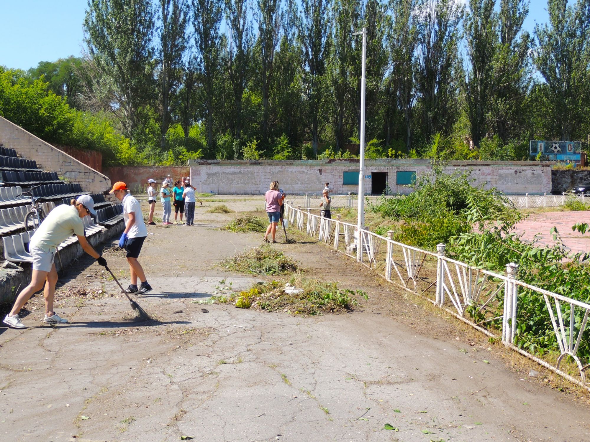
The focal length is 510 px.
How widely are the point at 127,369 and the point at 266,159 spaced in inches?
1503

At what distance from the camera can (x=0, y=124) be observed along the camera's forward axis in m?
19.6

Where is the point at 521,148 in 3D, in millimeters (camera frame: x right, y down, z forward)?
(20207, -6525, 45469)

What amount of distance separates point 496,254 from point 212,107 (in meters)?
41.0

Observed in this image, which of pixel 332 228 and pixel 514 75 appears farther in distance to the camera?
pixel 514 75

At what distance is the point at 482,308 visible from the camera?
631 centimetres

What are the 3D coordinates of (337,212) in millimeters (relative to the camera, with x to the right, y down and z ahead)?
(1982, -408, 23828)

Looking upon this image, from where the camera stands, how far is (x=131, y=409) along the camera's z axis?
152 inches

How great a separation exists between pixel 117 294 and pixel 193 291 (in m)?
1.11

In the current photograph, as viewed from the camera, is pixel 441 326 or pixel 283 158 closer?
pixel 441 326

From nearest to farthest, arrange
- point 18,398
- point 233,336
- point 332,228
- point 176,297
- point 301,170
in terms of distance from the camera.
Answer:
point 18,398
point 233,336
point 176,297
point 332,228
point 301,170

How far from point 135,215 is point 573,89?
1827 inches

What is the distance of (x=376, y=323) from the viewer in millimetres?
6434

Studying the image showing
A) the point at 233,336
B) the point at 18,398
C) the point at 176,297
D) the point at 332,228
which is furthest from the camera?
the point at 332,228

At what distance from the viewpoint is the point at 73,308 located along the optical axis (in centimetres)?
669

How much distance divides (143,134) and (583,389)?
1665 inches

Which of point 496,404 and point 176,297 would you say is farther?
point 176,297

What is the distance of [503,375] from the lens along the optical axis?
4.86 meters

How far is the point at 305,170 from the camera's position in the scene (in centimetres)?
3850

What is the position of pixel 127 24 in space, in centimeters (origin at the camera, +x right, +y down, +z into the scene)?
(-1301, -1536, 3962)

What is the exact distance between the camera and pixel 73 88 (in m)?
57.0

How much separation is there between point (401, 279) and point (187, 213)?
960cm

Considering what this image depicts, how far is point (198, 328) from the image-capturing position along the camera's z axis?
19.3 ft
